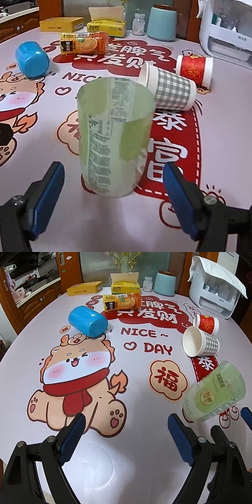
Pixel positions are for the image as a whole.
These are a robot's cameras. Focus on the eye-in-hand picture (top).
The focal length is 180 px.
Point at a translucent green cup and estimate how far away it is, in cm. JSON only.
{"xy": [116, 138], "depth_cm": 11.7}
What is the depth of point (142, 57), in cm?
46.3
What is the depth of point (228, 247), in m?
0.121
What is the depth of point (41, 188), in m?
0.086
